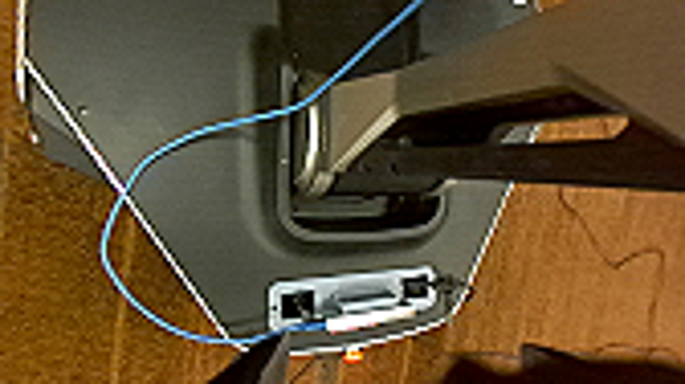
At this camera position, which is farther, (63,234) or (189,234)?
(63,234)

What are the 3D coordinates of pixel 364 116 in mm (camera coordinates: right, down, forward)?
(17, -57, 279)

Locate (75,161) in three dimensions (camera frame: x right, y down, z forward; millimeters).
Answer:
(-263, -31, 364)

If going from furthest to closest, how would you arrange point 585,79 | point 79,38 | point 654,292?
1. point 654,292
2. point 79,38
3. point 585,79

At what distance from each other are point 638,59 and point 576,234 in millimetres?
1305

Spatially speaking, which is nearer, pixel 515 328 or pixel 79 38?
pixel 79 38

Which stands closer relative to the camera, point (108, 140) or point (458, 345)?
point (108, 140)

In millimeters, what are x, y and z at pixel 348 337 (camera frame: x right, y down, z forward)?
(7, 172, 439)

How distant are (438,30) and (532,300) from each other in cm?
97.8

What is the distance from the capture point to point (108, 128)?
358 millimetres

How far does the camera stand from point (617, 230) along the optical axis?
130.9cm

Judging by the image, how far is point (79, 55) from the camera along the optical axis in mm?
344

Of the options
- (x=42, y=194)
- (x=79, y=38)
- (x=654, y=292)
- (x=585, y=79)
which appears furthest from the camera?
(x=654, y=292)

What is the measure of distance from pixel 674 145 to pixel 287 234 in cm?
34.3

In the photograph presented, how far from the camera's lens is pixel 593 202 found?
125.0 cm

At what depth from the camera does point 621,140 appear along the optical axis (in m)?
0.147

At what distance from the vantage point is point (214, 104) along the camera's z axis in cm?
38.7

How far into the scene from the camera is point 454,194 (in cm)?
50.3

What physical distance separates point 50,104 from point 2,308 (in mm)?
477

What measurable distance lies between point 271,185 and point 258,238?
2.37 inches

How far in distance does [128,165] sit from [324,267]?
0.231 metres

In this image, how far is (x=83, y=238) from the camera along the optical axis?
0.623m

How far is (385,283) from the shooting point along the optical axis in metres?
0.456
